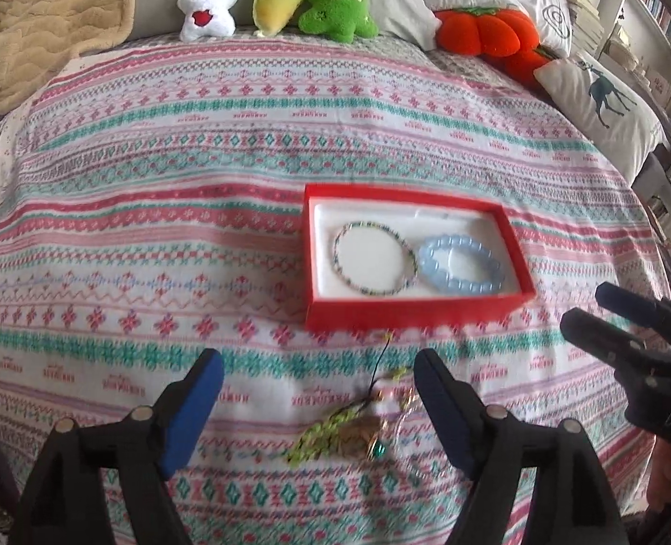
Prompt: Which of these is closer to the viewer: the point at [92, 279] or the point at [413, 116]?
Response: point at [92, 279]

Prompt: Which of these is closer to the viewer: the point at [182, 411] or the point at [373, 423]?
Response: point at [182, 411]

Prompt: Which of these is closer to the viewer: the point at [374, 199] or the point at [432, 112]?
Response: point at [374, 199]

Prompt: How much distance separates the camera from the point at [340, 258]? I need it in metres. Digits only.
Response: 0.199

